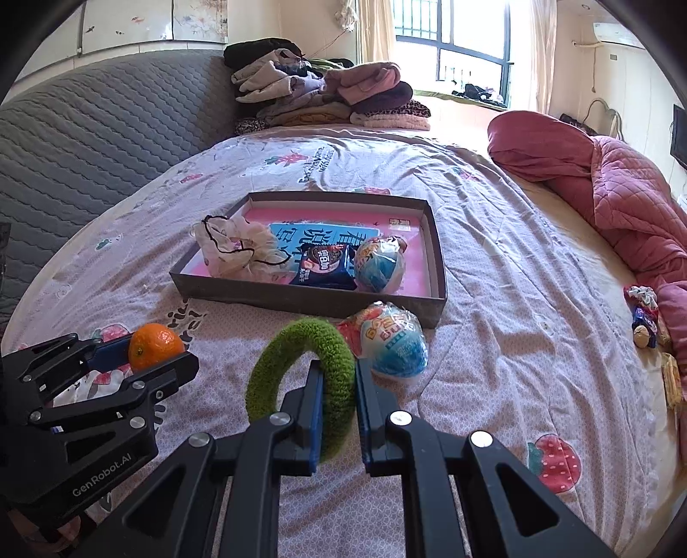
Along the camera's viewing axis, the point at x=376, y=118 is 0.97 meters out.
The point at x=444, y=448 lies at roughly 0.07 meters from the camera.
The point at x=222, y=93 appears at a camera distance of 0.95 meters.
